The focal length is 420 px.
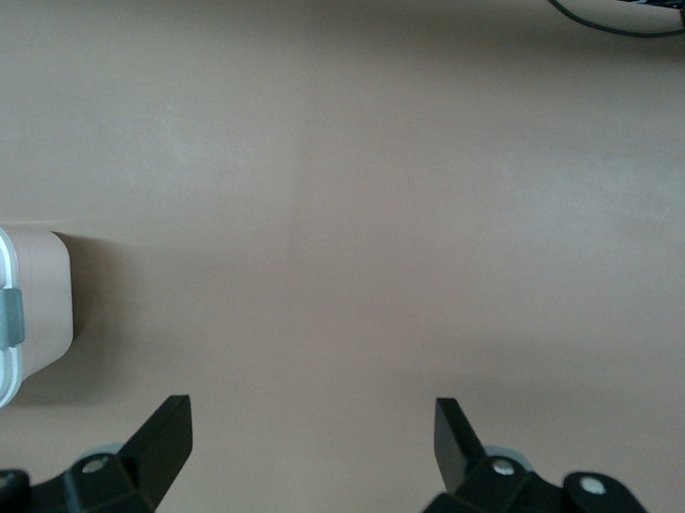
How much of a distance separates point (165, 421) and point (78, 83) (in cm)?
62.9

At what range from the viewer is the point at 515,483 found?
9.9cm

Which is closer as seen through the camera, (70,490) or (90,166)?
(70,490)

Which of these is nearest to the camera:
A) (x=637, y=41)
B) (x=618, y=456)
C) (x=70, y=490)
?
(x=70, y=490)

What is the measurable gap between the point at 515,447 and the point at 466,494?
613mm

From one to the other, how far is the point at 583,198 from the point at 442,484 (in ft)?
1.553

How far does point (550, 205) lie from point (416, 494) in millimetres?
475

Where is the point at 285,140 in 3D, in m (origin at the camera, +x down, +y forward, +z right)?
(-0.167, 0.588, -0.085)

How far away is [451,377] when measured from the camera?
2.005ft

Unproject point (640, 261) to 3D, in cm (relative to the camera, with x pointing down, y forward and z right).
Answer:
(0.5, 59.8, 43.1)

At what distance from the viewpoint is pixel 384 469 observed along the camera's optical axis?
24.48 inches

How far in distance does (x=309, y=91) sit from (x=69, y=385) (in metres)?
0.562

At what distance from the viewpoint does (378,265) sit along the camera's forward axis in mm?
600

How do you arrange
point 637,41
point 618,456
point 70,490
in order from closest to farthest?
point 70,490, point 637,41, point 618,456

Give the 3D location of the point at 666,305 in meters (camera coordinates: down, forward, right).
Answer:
(0.069, 0.602, 0.472)

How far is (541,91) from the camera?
1.906 ft

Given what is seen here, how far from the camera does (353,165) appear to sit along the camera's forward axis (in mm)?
590

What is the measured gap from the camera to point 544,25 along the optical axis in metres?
0.574

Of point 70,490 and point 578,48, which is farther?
point 578,48

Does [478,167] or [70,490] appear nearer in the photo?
[70,490]

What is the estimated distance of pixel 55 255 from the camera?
55.3 centimetres

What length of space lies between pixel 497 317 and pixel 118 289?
55.7cm

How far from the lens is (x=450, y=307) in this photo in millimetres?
604
